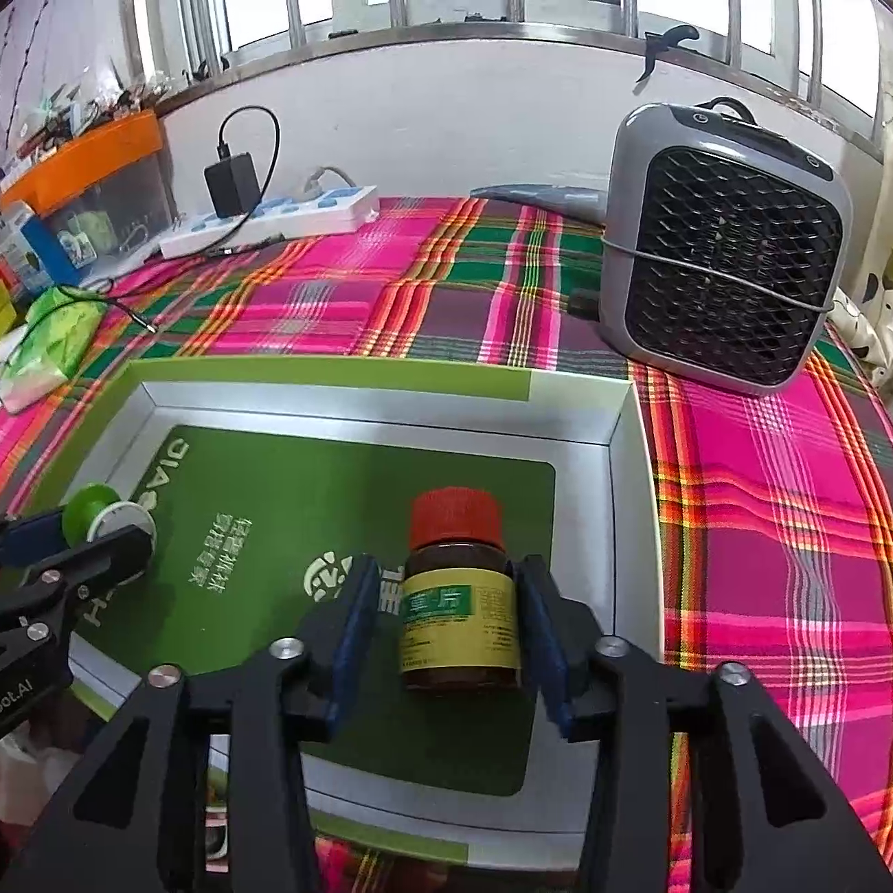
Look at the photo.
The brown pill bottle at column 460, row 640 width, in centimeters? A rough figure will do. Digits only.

3

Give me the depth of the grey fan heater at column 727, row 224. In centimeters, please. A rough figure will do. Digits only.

12

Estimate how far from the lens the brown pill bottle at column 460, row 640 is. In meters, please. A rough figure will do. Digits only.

0.09

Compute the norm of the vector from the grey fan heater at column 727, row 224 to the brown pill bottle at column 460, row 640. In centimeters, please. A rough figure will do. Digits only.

17

